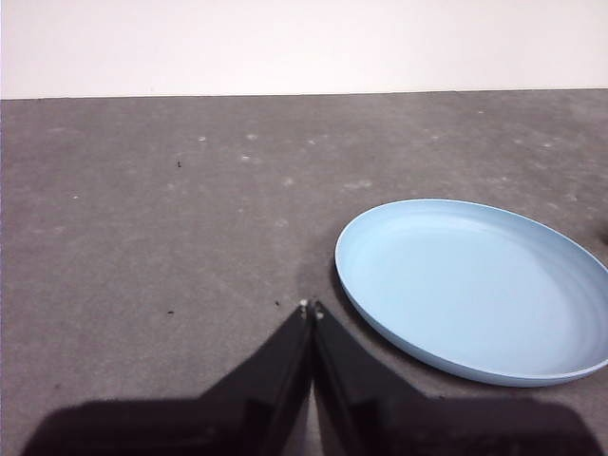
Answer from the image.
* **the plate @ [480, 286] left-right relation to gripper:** right
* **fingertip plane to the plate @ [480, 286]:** 181 millimetres
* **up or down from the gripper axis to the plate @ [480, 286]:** down
